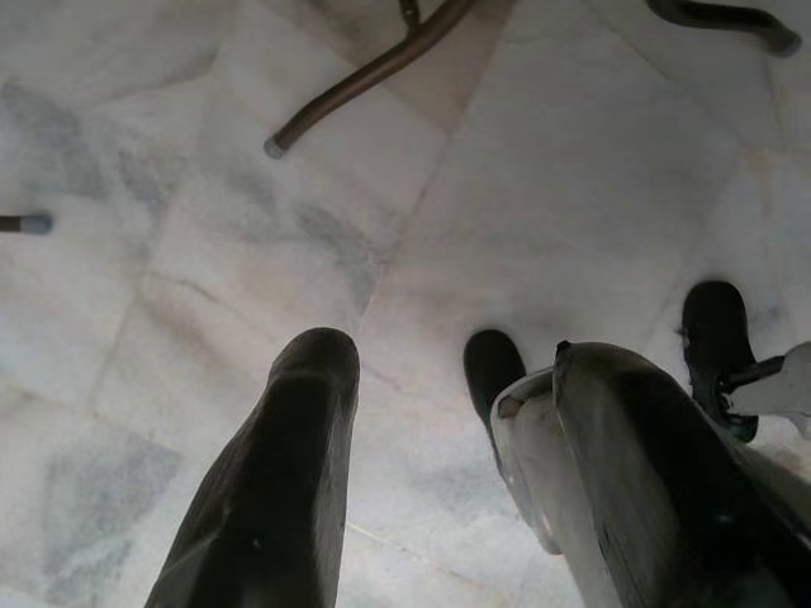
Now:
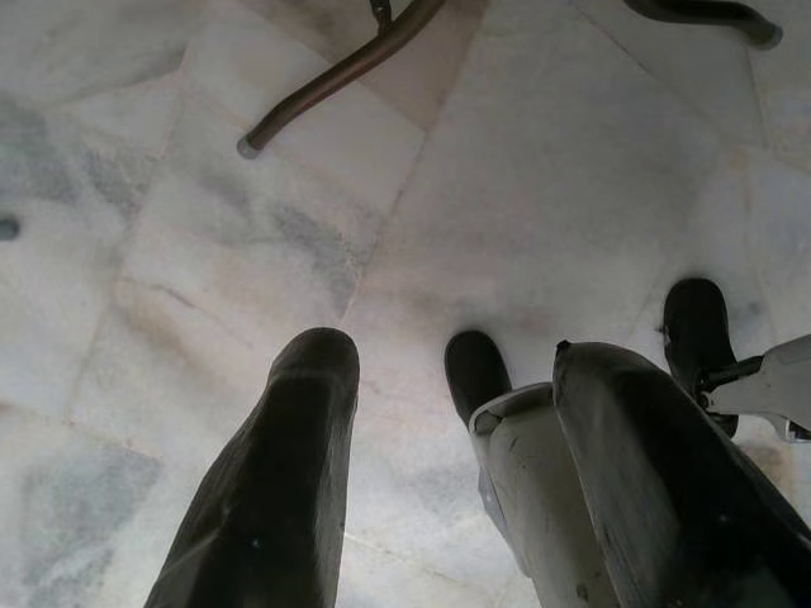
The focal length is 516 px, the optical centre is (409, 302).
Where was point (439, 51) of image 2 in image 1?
[462, 56]
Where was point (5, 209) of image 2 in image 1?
[39, 205]
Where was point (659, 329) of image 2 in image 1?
[678, 331]
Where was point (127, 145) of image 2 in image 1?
[158, 144]
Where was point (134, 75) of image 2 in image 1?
[167, 77]
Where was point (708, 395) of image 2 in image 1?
[728, 397]
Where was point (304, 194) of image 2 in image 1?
[328, 193]
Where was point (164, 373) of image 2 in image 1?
[187, 366]
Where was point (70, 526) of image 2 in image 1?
[91, 516]
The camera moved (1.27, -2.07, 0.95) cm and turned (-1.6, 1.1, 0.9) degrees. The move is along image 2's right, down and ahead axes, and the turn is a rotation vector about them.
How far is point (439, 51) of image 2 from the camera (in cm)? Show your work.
In image 1: (462, 56)
Lens distortion: small
Without the rotation = (462, 56) rotated by (1.6, -1.1, -0.9) degrees = (449, 38)
Shift in y = 38 − 51 = -13 px
Pixels from centre = 38 − 302 = -264 px
Depth = (focal length × move down − pixels from centre × move ahead) / shift = (516 × (-2.07) − (-264) × 0.95) / (-13) = (-1068.12 − (-250.8)) / (-13) = -817.32 / (-13) = 62.9 cm
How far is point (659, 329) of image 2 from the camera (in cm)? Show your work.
In image 1: (678, 331)
Lens distortion: small
Without the rotation = (678, 331) rotated by (1.6, -1.1, -0.9) degrees = (666, 312)
Shift in y = 312 − 329 = -17 px
Pixels from centre = 312 − 302 = 10 px
Depth = (focal length × move down − pixels from centre × move ahead) / shift = (516 × (-2.07) − 10 × 0.95) / (-17) = (-1068.12 − 9.5) / (-17) = -1077.62 / (-17) = 63.4 cm
